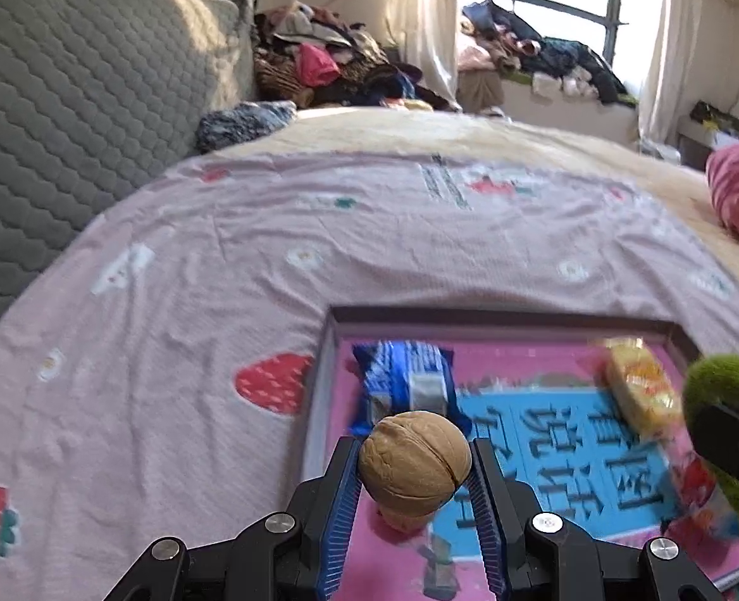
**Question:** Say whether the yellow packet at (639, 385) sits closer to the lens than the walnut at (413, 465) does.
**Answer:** No

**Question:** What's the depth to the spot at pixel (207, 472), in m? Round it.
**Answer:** Approximately 0.20 meters

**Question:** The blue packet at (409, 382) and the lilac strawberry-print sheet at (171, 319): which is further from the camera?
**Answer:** The lilac strawberry-print sheet

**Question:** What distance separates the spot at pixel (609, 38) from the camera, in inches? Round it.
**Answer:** Approximately 92 inches

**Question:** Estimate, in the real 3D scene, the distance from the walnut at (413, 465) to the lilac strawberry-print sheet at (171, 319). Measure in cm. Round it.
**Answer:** Approximately 29 centimeters

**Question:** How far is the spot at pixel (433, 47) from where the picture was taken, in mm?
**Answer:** Approximately 1930 millimeters

